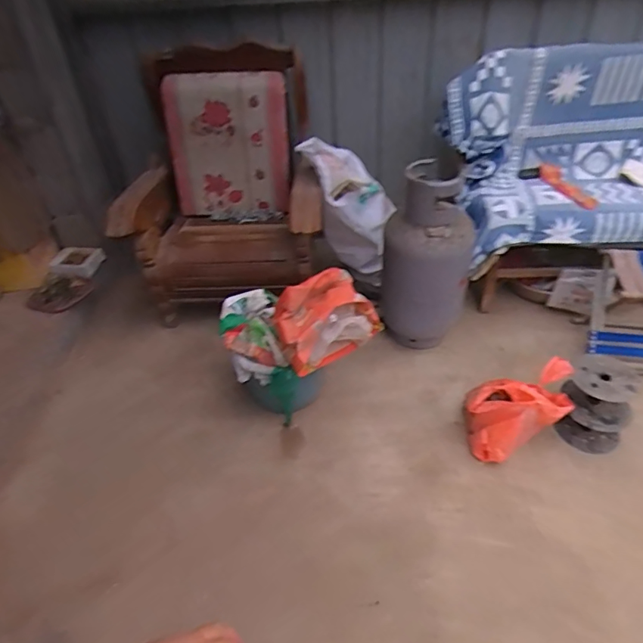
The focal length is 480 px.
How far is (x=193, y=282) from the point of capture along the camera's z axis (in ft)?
5.934

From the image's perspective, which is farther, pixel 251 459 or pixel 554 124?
pixel 554 124

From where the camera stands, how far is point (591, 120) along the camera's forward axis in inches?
75.83

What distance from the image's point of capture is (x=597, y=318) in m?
1.850

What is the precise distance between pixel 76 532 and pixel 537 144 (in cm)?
216.9

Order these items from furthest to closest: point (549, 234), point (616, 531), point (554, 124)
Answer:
point (554, 124)
point (549, 234)
point (616, 531)

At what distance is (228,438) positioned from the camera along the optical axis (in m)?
1.635

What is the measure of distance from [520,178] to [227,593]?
1828mm

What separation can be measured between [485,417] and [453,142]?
108.4 cm

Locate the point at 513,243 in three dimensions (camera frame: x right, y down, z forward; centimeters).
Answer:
(69.7, -28.2, 175.1)

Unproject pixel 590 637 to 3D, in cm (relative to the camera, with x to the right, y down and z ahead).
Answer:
(64.2, 75.4, 115.0)

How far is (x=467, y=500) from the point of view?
4.707 ft

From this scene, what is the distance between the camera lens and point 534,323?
2.004 meters

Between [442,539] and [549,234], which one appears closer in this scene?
[442,539]

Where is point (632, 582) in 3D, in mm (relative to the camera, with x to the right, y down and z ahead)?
(799, 671, 1237)

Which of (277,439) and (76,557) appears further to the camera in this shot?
(277,439)

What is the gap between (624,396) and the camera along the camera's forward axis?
144.5 cm

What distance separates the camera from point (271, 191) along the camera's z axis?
2.118 m

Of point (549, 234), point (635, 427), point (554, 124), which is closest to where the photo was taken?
point (635, 427)

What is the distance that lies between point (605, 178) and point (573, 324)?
0.603 metres

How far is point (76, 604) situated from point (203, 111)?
5.446ft

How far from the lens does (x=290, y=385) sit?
57.35 inches

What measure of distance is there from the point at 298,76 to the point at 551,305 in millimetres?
1425
